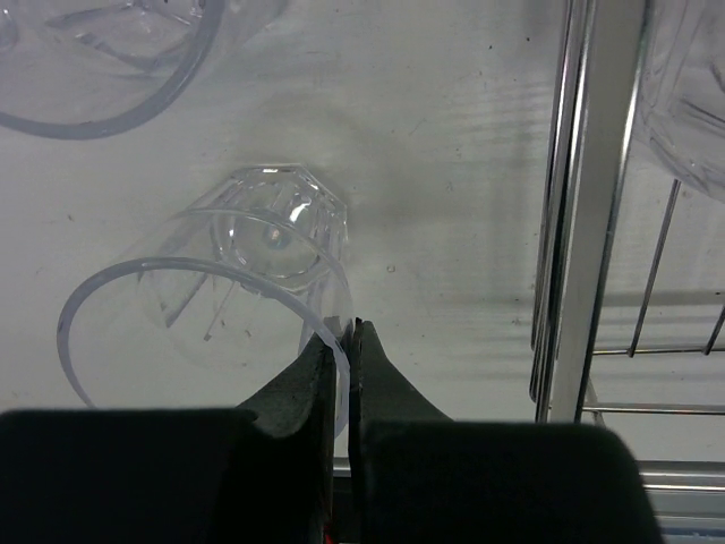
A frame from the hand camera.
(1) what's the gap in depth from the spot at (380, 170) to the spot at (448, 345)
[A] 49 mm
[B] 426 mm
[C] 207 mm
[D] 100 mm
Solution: [A] 49 mm
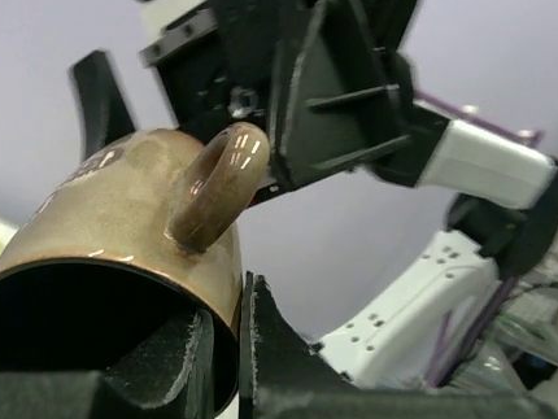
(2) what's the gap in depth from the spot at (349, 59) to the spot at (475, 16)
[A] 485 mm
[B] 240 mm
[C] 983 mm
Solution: [A] 485 mm
